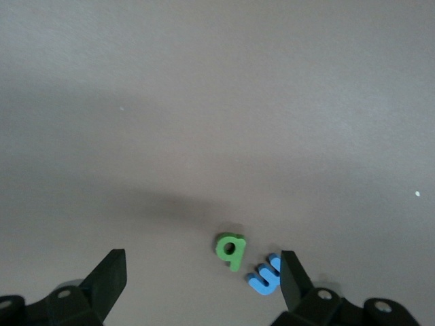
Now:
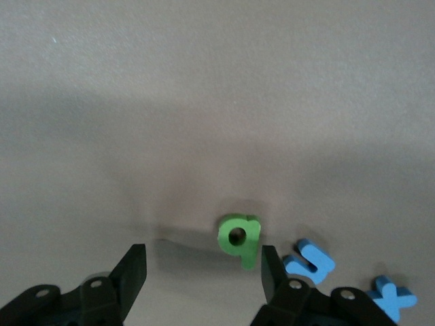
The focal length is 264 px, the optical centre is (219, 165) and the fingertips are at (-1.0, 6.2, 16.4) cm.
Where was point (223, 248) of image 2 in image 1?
[219, 255]
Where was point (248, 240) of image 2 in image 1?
[236, 251]
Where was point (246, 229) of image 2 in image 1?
[235, 244]
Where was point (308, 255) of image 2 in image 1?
[275, 264]
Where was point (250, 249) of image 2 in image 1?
[237, 257]
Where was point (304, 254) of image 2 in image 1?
[273, 264]
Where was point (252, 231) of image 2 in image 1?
[239, 245]
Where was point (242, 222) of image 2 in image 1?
[234, 240]
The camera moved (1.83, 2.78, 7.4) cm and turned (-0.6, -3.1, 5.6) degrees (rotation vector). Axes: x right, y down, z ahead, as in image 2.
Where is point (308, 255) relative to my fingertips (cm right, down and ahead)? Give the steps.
Match in image 1: (275, 264)
Lens distortion: small
Corrected for the turn = (275, 264) rotated by (0.6, 3.1, -5.6) degrees = (299, 256)
Parallax in x = 299 − 308 = -9 px, too small to triangulate
Depth by eye ≈ 15.5 cm
Right of the camera = (x − centre x) × depth / focal length = (308 − 219) × 15.5 / 264 = 5.2 cm
Down from the camera = (y − centre y) × depth / focal length = (255 − 165) × 15.5 / 264 = 5.3 cm
Offset = (right, down, depth) − fingertips = (5.2, 5.3, 15.5) − (-1.0, 6.2, 16.4) = (6.2, -0.9, -0.9) cm
If I closed now, would that point be between the fingertips? no
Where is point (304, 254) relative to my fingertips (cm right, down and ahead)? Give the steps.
Match in image 1: (273, 264)
Lens distortion: small
Corrected for the turn = (273, 264) rotated by (0.6, 3.1, -5.6) degrees = (297, 256)
Parallax in x = 297 − 304 = -7 px, too small to triangulate
Depth by eye ≈ 15.5 cm
Right of the camera = (x − centre x) × depth / focal length = (304 − 219) × 15.5 / 264 = 5.0 cm
Down from the camera = (y − centre y) × depth / focal length = (254 − 165) × 15.5 / 264 = 5.2 cm
Offset = (right, down, depth) − fingertips = (5.0, 5.2, 15.5) − (-1.0, 6.2, 16.4) = (6.0, -1.0, -0.9) cm
If I closed now, would that point be between the fingertips? no
